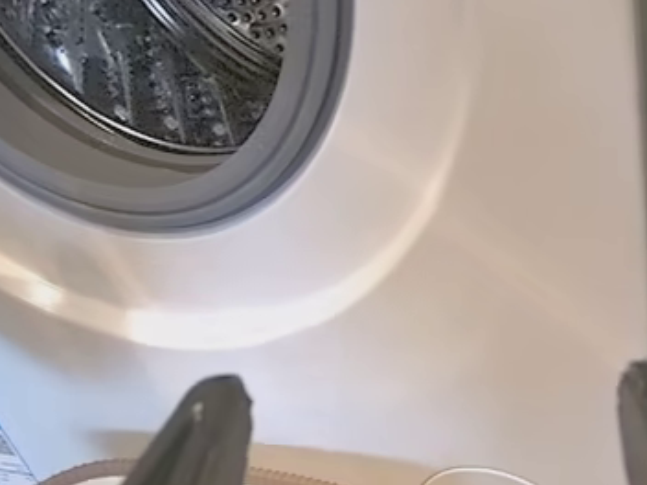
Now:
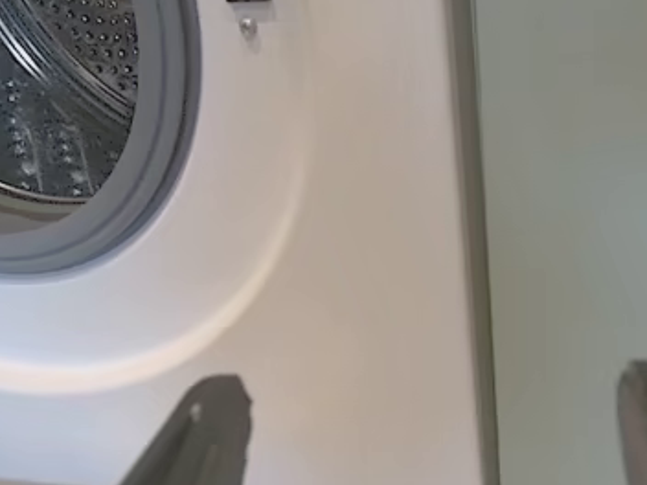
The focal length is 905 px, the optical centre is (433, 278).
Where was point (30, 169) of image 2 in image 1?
[172, 124]
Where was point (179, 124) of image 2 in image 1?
[332, 59]
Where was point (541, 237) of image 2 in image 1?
out of view
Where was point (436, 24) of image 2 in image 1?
out of view
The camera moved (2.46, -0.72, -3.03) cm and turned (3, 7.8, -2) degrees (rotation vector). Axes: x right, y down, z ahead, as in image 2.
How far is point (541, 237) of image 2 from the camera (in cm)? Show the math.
Same point in image 1: out of view, so can't triangulate
Depth by eye ≈ 43.9 cm
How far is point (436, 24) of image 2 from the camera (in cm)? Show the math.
Same point in image 1: out of view, so can't triangulate
Depth by eye ≈ 39.2 cm
